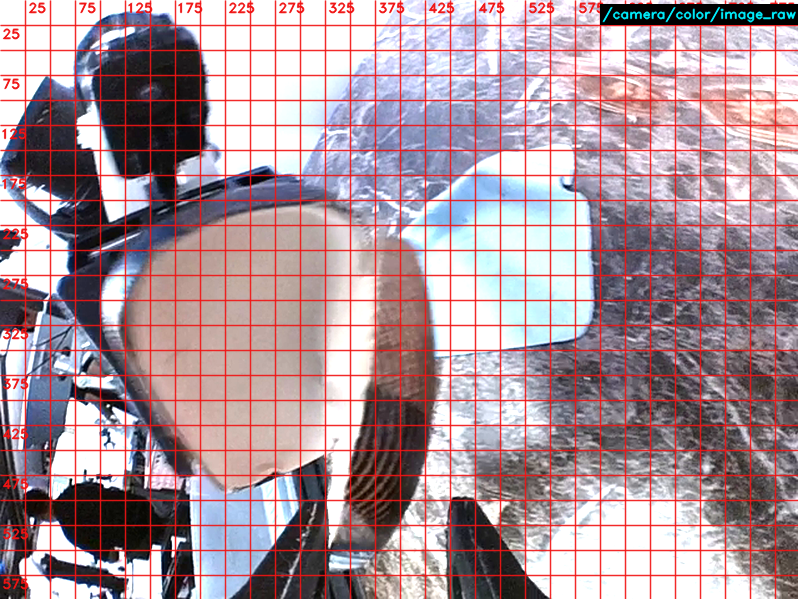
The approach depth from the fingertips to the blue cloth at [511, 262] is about 0.148 metres.
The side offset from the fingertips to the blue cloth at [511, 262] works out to 0.066 metres to the right.
